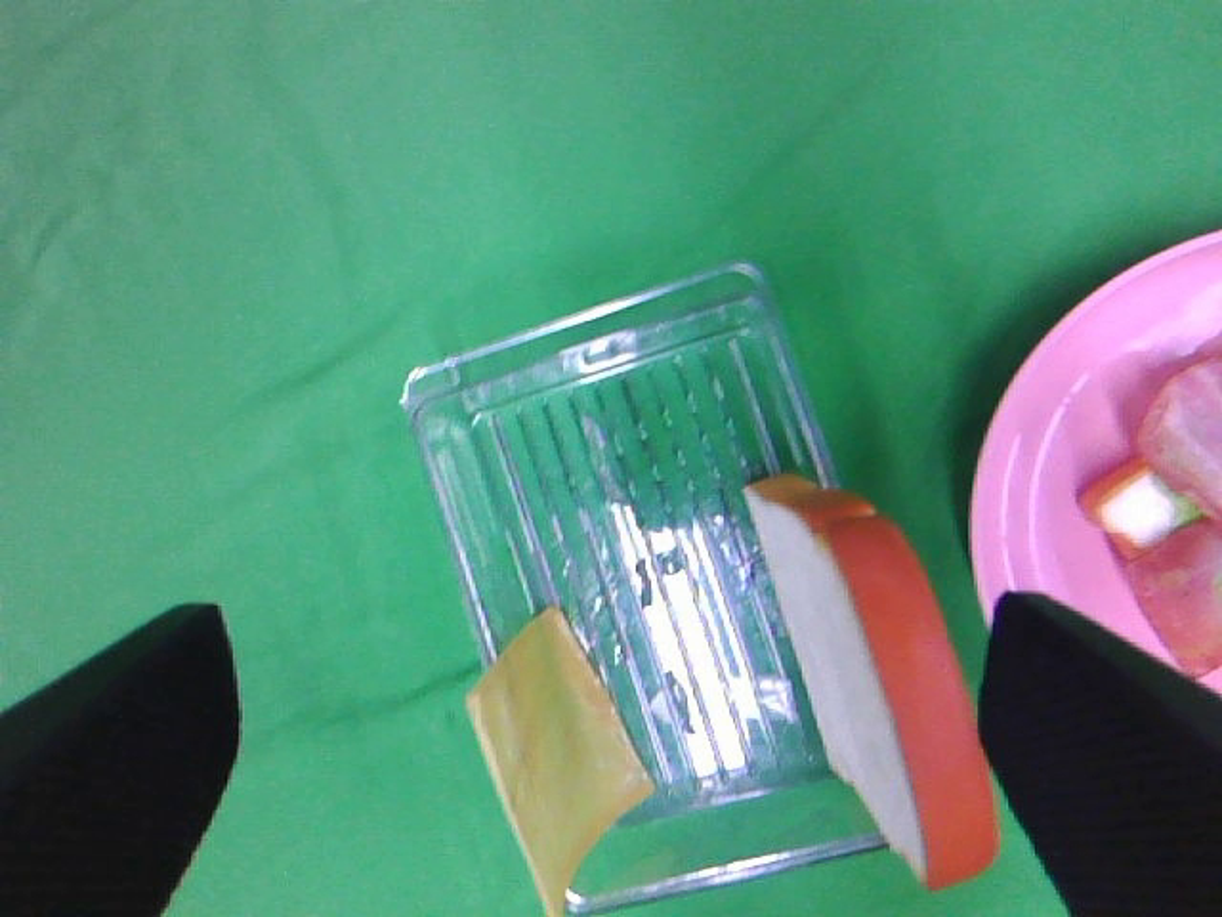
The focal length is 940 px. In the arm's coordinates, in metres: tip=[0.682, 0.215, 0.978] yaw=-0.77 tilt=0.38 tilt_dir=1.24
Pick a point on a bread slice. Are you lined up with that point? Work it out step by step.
Bread slice: pixel (860, 606)
Going straight down, the gripper lands at: (698, 487)
Gap right in the picture ≈ 0.044 m
Gap up in the picture ≈ -0.014 m
Picture right, in the arm's axes = (cos(yaw), sin(yaw)) = (cos(-0.77), sin(-0.77)) = (0.718, -0.696)
Picture up, in the arm's axes = (-sin(yaw), cos(yaw)) = (0.696, 0.718)
Move = gap right * picture right + gap up * picture up = 0.044 * (0.718, -0.696) + (-0.014) * (0.696, 0.718) = (0.022, -0.041) m
New position = tip + move = (0.682, 0.215) + (0.022, -0.041) = (0.704, 0.174) m
Distance to move = sqrt(0.022^2 + (-0.041)^2) = 0.047 m
Lined up (within 0.02 m)? 0.047 >= 0.02, so no
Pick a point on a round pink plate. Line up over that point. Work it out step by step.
Round pink plate: pixel (1072, 409)
Going straight down, the gripper lands at: (698, 487)
Gap right in the picture ≈ 0.130 m
Gap up in the picture ≈ 0.033 m
Picture right, in the arm's axes = (cos(yaw), sin(yaw)) = (cos(-0.77), sin(-0.77)) = (0.718, -0.696)
Picture up, in the arm's axes = (-sin(yaw), cos(yaw)) = (0.696, 0.718)
Move = gap right * picture right + gap up * picture up = 0.130 * (0.718, -0.696) + 0.033 * (0.696, 0.718) = (0.116, -0.067) m
New position = tip + move = (0.682, 0.215) + (0.116, -0.067) = (0.798, 0.148) m
Distance to move = sqrt(0.116^2 + (-0.067)^2) = 0.134 m
Lined up before the move (within 0.02 m)? 0.134 >= 0.02, so no
